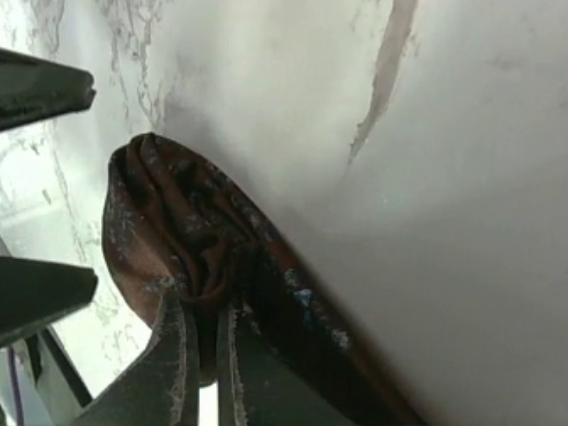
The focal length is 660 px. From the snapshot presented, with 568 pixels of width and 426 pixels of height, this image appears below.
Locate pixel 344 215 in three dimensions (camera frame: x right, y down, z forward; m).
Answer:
(0.011, 0.000, 0.121)

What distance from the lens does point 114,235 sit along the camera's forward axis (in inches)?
5.98

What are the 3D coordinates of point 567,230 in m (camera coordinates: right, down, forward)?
(0.035, 0.002, 0.086)

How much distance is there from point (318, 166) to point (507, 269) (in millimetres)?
40

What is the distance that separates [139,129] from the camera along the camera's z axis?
0.184 m

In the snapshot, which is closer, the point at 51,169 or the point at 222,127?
the point at 222,127

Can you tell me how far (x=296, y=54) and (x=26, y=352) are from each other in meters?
0.419

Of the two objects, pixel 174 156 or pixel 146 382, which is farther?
pixel 174 156

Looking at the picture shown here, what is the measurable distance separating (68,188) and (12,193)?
0.391 feet

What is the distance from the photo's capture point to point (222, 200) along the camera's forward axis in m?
0.146

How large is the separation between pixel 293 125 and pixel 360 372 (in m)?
0.048

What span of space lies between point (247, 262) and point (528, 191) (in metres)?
0.067

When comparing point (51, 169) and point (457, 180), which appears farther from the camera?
point (51, 169)

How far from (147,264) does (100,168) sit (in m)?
0.091

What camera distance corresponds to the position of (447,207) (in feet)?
0.329

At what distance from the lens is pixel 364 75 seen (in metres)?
0.105

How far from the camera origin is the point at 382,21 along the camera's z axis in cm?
9.8

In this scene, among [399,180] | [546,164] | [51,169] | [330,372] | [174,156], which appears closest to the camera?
[546,164]

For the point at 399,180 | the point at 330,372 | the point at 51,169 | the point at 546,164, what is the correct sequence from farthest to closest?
the point at 51,169 > the point at 330,372 > the point at 399,180 > the point at 546,164

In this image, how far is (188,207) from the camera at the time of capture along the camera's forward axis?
5.68 inches

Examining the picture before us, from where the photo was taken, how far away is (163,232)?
142 mm

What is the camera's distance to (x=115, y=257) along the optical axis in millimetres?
153

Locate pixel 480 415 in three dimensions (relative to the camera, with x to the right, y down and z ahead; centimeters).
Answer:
(3.2, 3.3, 11.1)
